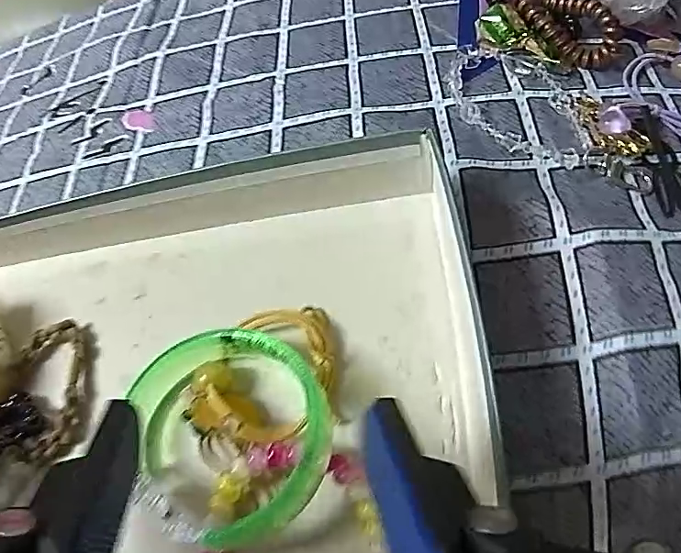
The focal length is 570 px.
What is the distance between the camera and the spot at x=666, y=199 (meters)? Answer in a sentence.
The distance from the camera to the spot at x=666, y=199 is 0.206 m.
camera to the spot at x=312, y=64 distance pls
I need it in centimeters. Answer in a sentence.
In this image, the depth of the spot at x=312, y=64 is roughly 28.6 cm.
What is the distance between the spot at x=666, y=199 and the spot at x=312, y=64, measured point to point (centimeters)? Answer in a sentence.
Measured in 3D, the distance from the spot at x=666, y=199 to the spot at x=312, y=64 is 18.9 cm.
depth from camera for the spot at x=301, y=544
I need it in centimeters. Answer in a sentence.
The camera sees the spot at x=301, y=544 at a depth of 16.6 cm.
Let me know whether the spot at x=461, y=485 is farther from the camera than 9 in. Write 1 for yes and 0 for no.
0
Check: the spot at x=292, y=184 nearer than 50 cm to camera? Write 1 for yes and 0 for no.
1
